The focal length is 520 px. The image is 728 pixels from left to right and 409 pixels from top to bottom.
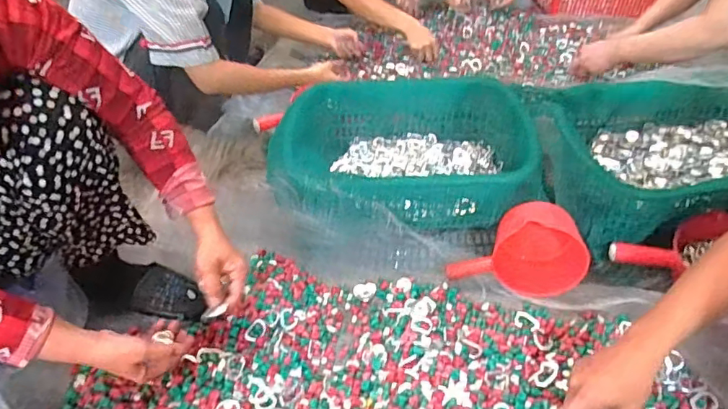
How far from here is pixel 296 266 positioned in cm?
94.7

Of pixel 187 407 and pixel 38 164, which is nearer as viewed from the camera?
pixel 38 164

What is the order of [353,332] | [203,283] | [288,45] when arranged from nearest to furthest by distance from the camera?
[203,283]
[353,332]
[288,45]

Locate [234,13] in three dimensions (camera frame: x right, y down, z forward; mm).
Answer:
(-341, -506, 1373)

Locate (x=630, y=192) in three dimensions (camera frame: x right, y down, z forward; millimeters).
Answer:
(459, -21, 861)

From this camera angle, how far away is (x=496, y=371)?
0.76m

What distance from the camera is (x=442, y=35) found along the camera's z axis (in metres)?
1.55

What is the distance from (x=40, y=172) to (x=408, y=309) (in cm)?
54.6

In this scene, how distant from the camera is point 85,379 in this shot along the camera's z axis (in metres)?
0.82

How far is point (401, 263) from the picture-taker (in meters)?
0.95

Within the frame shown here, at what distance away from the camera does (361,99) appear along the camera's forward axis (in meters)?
1.16

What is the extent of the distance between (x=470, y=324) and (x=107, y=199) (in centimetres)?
57.9

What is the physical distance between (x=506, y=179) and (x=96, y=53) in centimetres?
64.9

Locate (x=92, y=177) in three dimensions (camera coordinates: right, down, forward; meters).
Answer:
(-0.359, -0.036, 0.708)

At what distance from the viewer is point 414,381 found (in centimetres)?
72.1

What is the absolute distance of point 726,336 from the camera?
715 millimetres

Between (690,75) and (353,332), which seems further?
(690,75)

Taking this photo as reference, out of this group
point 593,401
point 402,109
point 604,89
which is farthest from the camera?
point 402,109

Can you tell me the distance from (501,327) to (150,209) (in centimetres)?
71.5

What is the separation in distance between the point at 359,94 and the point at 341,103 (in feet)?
0.15

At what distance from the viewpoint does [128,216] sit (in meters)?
0.79

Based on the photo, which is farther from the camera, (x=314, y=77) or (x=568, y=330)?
(x=314, y=77)

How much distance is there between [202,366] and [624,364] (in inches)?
22.79
